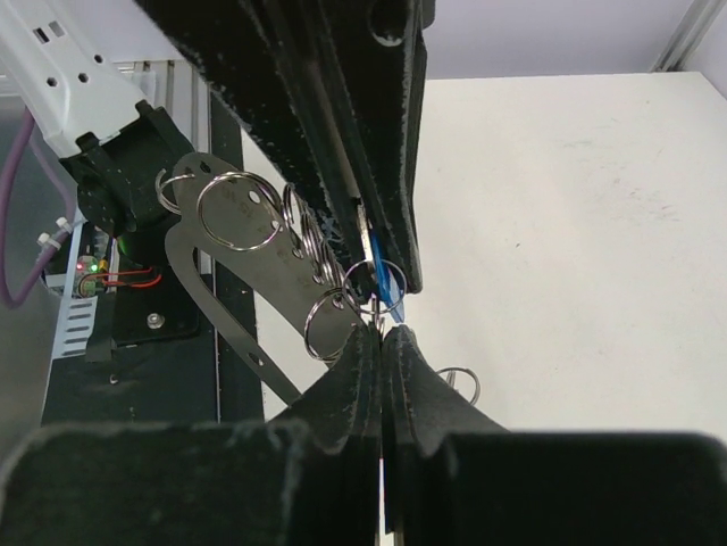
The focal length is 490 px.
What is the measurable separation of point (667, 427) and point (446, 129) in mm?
406

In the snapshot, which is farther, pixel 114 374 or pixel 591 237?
pixel 591 237

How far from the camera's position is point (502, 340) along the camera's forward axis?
44.4 centimetres

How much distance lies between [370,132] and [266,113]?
23 millimetres

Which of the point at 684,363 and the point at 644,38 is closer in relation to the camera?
the point at 684,363

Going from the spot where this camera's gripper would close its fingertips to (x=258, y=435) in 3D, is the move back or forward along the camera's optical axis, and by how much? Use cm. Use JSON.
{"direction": "back", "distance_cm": 11.5}

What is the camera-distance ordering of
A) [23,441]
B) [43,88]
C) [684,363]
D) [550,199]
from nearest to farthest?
[43,88] → [23,441] → [684,363] → [550,199]

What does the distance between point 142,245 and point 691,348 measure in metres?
0.516

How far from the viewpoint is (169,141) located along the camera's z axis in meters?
0.383

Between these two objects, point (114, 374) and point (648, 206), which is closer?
point (114, 374)

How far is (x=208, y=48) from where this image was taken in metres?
0.096

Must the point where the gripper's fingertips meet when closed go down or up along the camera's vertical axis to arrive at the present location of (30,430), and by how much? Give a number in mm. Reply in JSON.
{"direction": "down", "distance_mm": 99}

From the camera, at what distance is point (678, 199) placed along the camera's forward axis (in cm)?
56.9

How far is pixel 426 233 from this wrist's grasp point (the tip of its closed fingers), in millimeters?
371

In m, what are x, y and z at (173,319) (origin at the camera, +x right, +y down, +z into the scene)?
(-0.163, 0.040, 0.429)

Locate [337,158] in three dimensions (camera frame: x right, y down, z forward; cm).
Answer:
(-0.6, -2.7, 11.9)

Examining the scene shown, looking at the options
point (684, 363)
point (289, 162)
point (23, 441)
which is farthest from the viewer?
point (684, 363)

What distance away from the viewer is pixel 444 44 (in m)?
0.691

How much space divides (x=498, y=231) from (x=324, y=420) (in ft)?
1.547

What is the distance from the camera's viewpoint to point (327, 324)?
0.159m

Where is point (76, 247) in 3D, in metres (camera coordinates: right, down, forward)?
(-0.266, -0.024, 0.466)

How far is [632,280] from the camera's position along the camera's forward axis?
0.495 metres

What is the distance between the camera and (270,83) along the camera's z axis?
0.337 feet

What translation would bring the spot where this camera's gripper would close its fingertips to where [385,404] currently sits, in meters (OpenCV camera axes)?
(-0.002, 0.004, -0.062)

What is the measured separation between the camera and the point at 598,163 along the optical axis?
0.596 meters

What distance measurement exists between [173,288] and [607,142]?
549 mm

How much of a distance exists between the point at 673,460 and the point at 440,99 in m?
0.665
